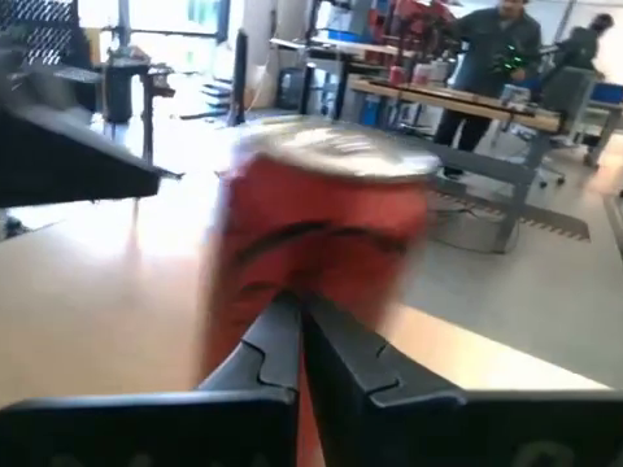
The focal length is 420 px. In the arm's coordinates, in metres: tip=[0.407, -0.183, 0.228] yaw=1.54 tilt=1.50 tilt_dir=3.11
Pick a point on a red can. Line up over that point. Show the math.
Red can: pixel (319, 247)
Where the gripper would land: (310, 305)
Error right in the picture ≈ 0.000 m
Error up in the picture ≈ -0.001 m
Picture right, in the arm's axes = (cos(yaw), sin(yaw)) = (cos(1.54), sin(1.54)) = (0.031, 1.000)
Picture up, in the arm's axes = (-sin(yaw), cos(yaw)) = (-1.000, 0.031)
Move = error right × picture right + error up × picture up = 0.000 × (0.031, 1.000) + (-0.001) × (-1.000, 0.031) = (0.001, 0.000) m
New position = tip + move = (0.407, -0.183) + (0.001, 0.000) = (0.408, -0.183) m
Length of the move = √(0.001² + 0.000²) = 0.001 m
Lined up before moving (within 0.02 m)? 0.001 < 0.02, so yes
